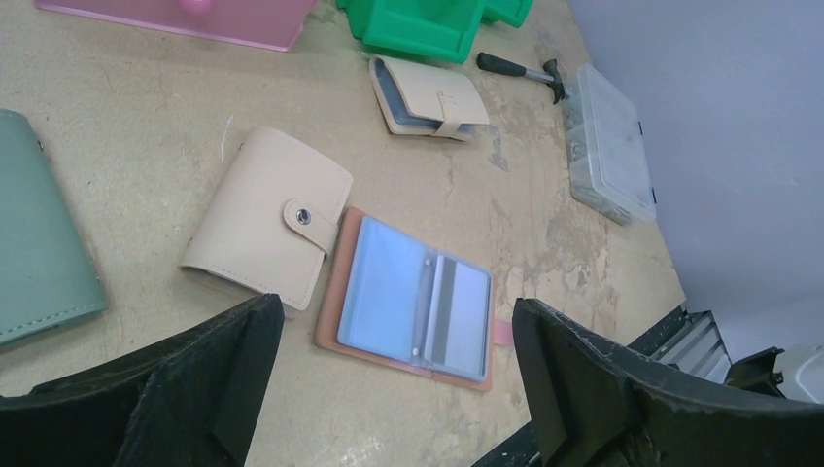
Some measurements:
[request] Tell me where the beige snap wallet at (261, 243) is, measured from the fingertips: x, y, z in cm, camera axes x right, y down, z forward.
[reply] (-8.2, -2.0, 9.3)
